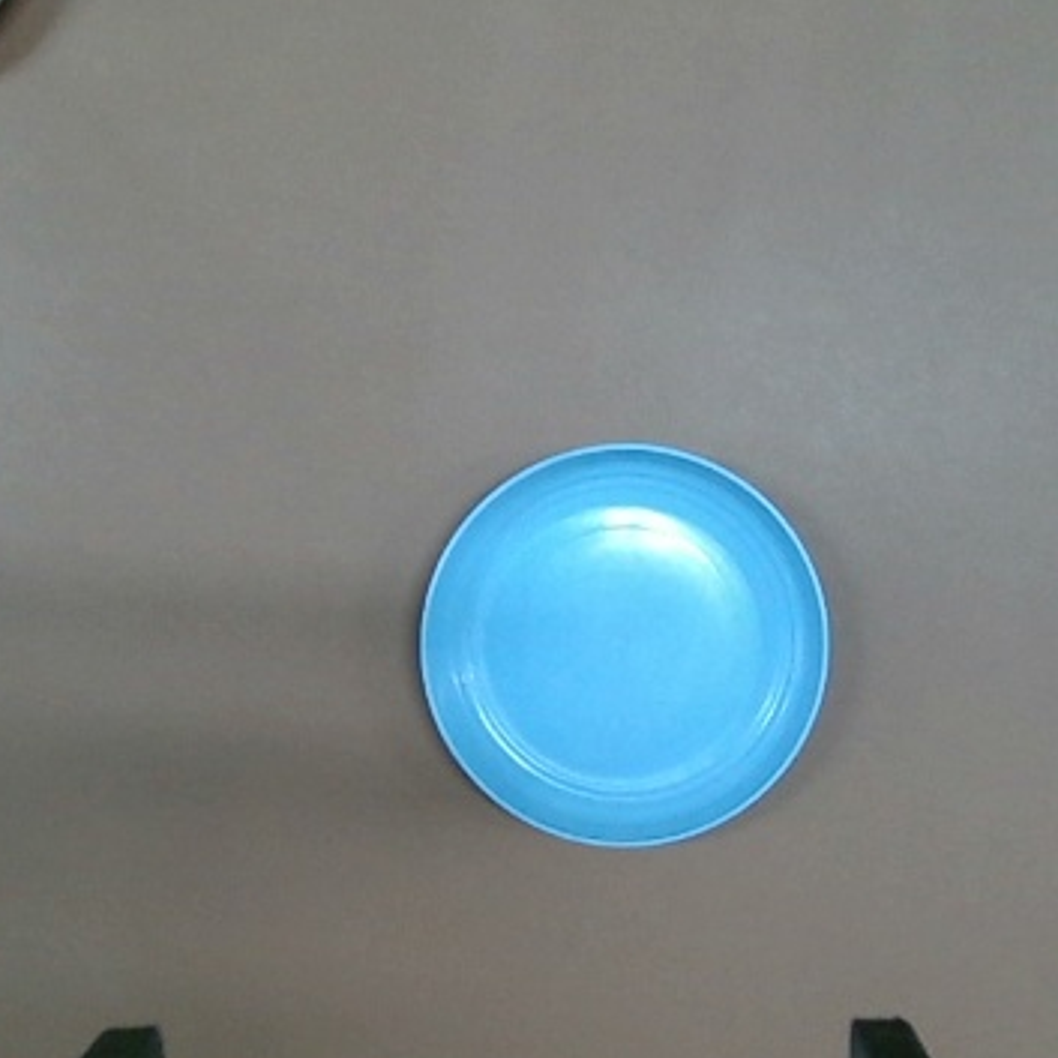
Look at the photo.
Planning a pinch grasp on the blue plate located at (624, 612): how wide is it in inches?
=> 7.8
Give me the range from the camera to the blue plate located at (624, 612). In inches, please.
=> 22.7
